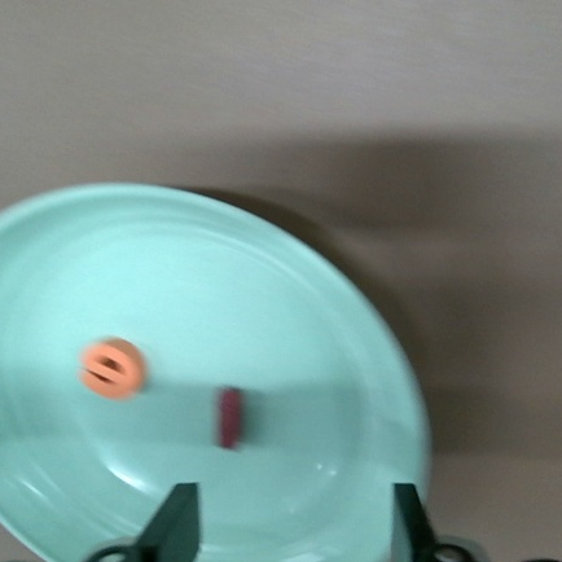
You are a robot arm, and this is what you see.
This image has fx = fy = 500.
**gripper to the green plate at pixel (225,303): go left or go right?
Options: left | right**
left

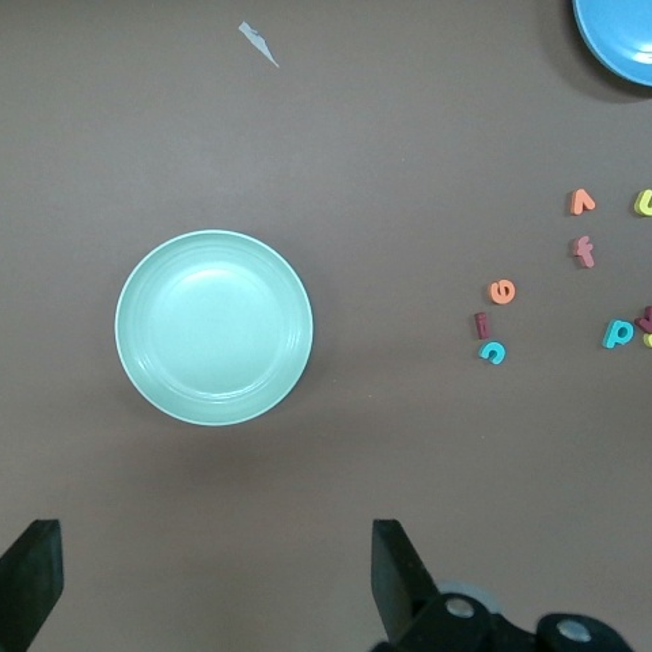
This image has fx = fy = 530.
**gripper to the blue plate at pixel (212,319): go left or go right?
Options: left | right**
left

